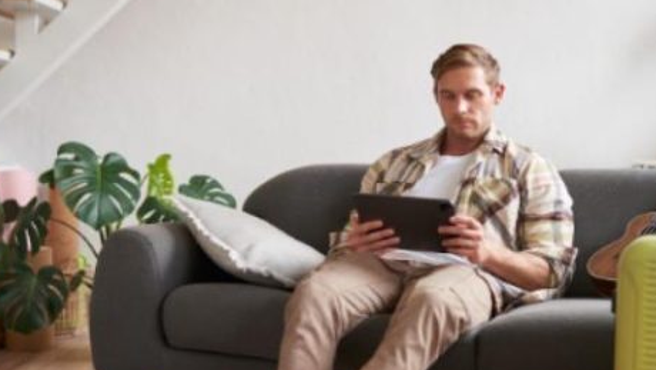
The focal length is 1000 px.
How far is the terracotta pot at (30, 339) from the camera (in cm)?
385.7
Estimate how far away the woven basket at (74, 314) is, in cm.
416.0
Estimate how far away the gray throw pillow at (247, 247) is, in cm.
256.1
